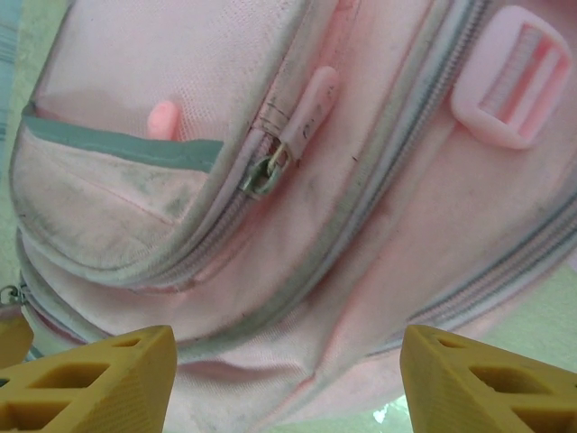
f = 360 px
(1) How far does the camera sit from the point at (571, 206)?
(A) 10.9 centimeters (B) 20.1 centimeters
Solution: (A) 10.9 centimeters
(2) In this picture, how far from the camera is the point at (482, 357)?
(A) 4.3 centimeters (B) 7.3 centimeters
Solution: (B) 7.3 centimeters
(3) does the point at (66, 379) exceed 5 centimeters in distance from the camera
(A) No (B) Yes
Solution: (B) Yes
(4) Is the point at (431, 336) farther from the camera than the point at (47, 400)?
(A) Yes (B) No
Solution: (A) Yes
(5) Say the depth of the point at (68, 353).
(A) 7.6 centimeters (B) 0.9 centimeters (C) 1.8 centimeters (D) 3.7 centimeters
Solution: (A) 7.6 centimeters
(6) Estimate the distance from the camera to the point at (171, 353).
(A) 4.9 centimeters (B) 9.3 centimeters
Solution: (B) 9.3 centimeters
